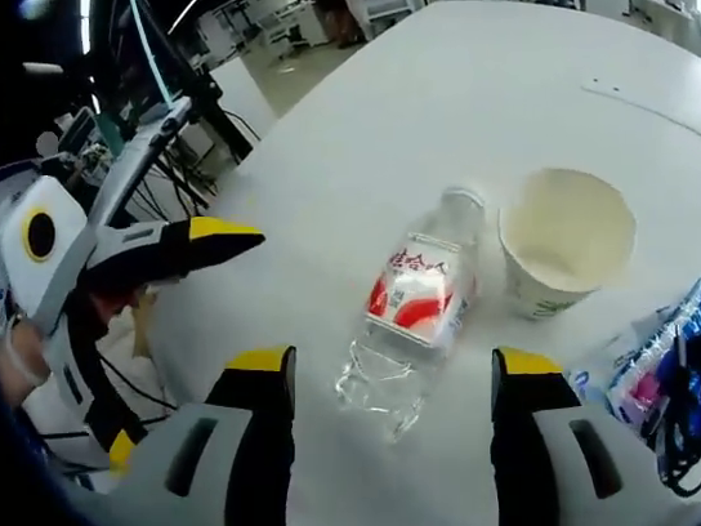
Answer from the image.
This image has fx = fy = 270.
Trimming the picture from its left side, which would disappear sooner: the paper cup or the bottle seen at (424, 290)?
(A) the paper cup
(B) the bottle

(B)

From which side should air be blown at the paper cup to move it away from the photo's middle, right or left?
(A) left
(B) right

(A)

